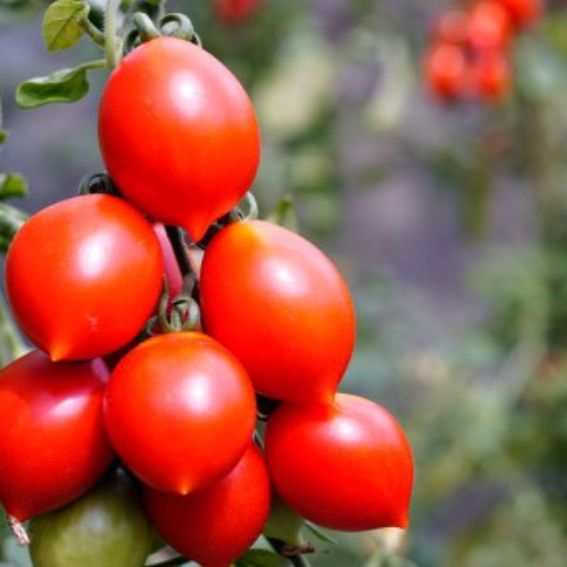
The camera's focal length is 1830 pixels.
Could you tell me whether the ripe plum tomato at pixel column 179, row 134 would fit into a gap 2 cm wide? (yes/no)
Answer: no
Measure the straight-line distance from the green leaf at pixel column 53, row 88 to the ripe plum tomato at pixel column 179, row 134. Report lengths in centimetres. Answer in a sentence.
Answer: I'd say 4.2 cm.
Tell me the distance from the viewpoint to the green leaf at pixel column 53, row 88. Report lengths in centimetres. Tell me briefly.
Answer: 47.2 cm.
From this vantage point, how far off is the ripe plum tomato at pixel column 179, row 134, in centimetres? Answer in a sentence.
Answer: I'd say 45.1 cm.
